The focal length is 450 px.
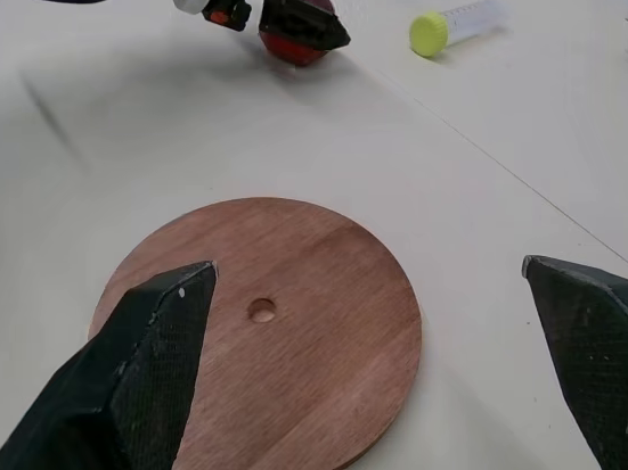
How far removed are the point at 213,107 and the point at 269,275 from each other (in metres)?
0.169

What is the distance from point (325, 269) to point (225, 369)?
0.071 meters

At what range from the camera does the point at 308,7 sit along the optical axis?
1.093ft

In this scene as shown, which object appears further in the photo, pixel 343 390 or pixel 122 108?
pixel 122 108

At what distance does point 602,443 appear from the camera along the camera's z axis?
71 mm

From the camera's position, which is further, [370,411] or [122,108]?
[122,108]

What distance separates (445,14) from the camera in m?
0.409

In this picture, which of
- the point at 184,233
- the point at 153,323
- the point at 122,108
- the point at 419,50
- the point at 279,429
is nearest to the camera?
the point at 153,323

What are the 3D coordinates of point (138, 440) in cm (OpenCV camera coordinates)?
(-2.5, 2.9, 6.3)

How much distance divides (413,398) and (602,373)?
5.50 inches

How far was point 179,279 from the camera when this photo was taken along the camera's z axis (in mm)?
85

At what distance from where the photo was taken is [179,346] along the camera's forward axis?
78 mm

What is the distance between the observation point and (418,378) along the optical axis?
20.8cm

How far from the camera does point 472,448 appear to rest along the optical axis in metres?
0.187

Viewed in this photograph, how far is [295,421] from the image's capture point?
178mm

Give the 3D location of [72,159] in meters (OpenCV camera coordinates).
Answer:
(-0.154, -0.048, 0.287)

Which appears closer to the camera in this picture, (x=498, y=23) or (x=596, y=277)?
(x=596, y=277)

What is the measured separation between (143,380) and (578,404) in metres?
0.074

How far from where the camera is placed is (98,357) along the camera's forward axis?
63 millimetres

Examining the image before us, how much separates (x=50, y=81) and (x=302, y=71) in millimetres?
196

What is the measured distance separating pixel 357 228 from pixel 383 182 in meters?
0.063

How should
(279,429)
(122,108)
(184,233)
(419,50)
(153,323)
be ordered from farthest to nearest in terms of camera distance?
(419,50)
(122,108)
(184,233)
(279,429)
(153,323)

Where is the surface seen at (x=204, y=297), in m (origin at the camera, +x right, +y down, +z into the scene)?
(-0.023, 0.013, 0.094)
